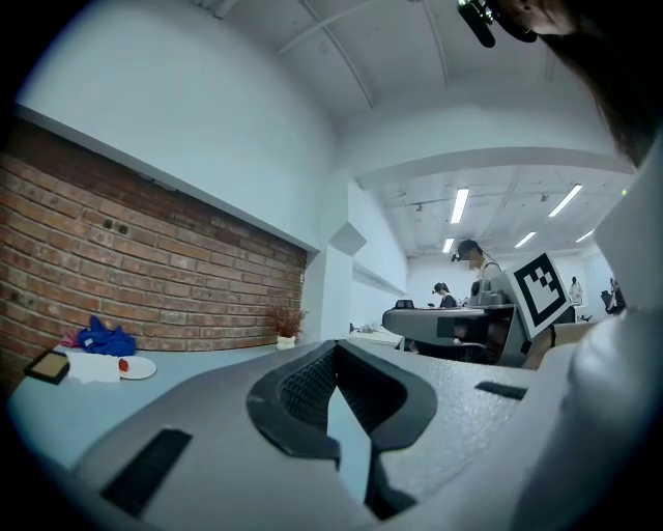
Query: I want to know how far the point at (263, 275) is from the point at (257, 197).
A) 74.5 centimeters B) 44.2 centimeters C) 26.2 centimeters
Result: B) 44.2 centimeters
Query: How far from the camera would you say the point at (376, 304) is?
A) 268.3 centimeters B) 550.9 centimeters C) 1130.9 centimeters D) 130.7 centimeters
Result: A) 268.3 centimeters
Query: What's the distance to the point at (236, 136) from the camera position?
A) 32.6 centimeters B) 17.9 centimeters C) 59.6 centimeters
Result: C) 59.6 centimeters
Query: what's the gap in depth from the point at (390, 240) to the point at (459, 291)
A) 87.0 centimeters B) 10.0 centimeters C) 20.6 centimeters D) 42.3 centimeters
Result: A) 87.0 centimeters
